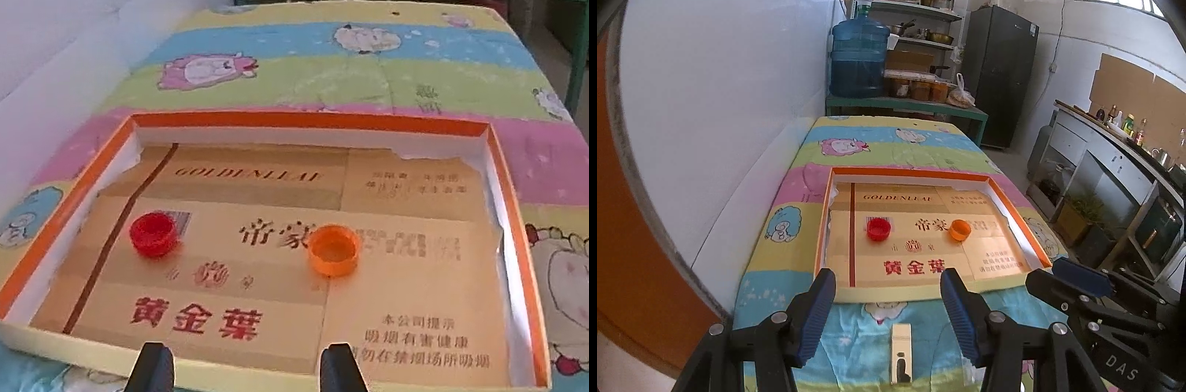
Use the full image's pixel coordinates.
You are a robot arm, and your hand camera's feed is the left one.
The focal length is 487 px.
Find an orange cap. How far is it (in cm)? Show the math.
Pixel: (332, 251)
Edges: (307, 252), (360, 252)
Span in the image = 360 - 307 = 53 px
Physical span ≈ 3.2 cm
Depth = focal length * physical span / span in the image = 487 * 3.2 / 53 = 29.4 cm
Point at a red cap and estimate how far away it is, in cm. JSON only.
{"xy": [155, 233], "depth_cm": 32.0}
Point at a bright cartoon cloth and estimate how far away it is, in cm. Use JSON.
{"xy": [425, 70], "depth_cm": 48.8}
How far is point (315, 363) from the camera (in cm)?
24.3
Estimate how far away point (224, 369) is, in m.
0.212
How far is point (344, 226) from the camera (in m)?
0.290
